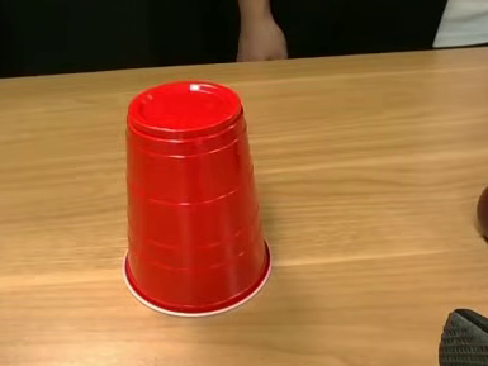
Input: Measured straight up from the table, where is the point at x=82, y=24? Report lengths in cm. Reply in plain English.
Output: Its height is 3.9 centimetres.
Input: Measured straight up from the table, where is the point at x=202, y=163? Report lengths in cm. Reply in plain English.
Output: It's 9.4 centimetres up.
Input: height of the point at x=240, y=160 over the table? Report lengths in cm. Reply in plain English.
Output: It's 8.6 centimetres up.
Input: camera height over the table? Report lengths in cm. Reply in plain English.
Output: It's 22.9 centimetres up.
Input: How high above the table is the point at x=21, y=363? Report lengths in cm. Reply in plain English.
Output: Its height is 0.0 centimetres.
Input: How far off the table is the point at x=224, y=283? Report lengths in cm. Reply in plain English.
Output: It's 1.7 centimetres up.
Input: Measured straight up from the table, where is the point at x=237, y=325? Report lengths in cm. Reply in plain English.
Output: It's 0.0 centimetres up.
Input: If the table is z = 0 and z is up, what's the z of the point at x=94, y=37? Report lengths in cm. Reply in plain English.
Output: Its height is 2.1 centimetres.
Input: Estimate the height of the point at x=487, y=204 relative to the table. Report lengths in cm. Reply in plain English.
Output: Its height is 2.9 centimetres.
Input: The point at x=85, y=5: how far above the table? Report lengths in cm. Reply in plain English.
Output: It's 6.3 centimetres up.
